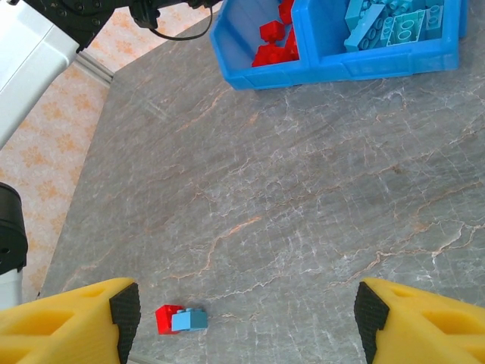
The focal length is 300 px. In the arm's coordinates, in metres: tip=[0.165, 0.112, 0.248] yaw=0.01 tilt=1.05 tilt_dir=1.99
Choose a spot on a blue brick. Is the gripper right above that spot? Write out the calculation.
Blue brick: at (435, 13)
Where the gripper would land: (397, 314)
Offset right in the image ~ 0.111 m
Offset up in the image ~ 0.309 m
Image right, in the arm's axes = (cos(yaw), sin(yaw)) = (cos(0.01), sin(0.01)) = (1.000, 0.010)
Image up, in the arm's axes = (-sin(yaw), cos(yaw)) = (-0.010, 1.000)
Move = offset right * image right + offset up * image up = 0.111 * (1.000, 0.010) + 0.309 * (-0.010, 1.000) = (0.108, 0.310) m
Target = tip + move = (0.165, 0.112) + (0.108, 0.310) = (0.273, 0.422) m
Distance to move = sqrt(0.108**2 + 0.310**2) = 0.328 m
Lined up (within 0.02 m)? 0.328 >= 0.02, so no
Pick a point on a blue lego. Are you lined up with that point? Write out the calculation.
Blue lego: at (191, 318)
Where the gripper would land: (397, 314)
Offset right in the image ~ -0.230 m
Offset up in the image ~ 0.000 m
Image right, in the arm's axes = (cos(yaw), sin(yaw)) = (cos(0.01), sin(0.01)) = (1.000, 0.010)
Image up, in the arm's axes = (-sin(yaw), cos(yaw)) = (-0.010, 1.000)
Move = offset right * image right + offset up * image up = -0.230 * (1.000, 0.010) + 0.000 * (-0.010, 1.000) = (-0.230, -0.002) m
Target = tip + move = (0.165, 0.112) + (-0.230, -0.002) = (-0.065, 0.110) m
Distance to move = sqrt((-0.230)**2 + (-0.002)**2) = 0.230 m
Lined up (within 0.02 m)? 0.230 >= 0.02, so no
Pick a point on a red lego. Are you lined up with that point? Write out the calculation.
Red lego: at (164, 314)
Where the gripper would land: (397, 314)
Offset right in the image ~ -0.275 m
Offset up in the image ~ 0.007 m
Image right, in the arm's axes = (cos(yaw), sin(yaw)) = (cos(0.01), sin(0.01)) = (1.000, 0.010)
Image up, in the arm's axes = (-sin(yaw), cos(yaw)) = (-0.010, 1.000)
Move = offset right * image right + offset up * image up = -0.275 * (1.000, 0.010) + 0.007 * (-0.010, 1.000) = (-0.275, 0.004) m
Target = tip + move = (0.165, 0.112) + (-0.275, 0.004) = (-0.110, 0.116) m
Distance to move = sqrt((-0.275)**2 + 0.004**2) = 0.275 m
Lined up (within 0.02 m)? 0.275 >= 0.02, so no
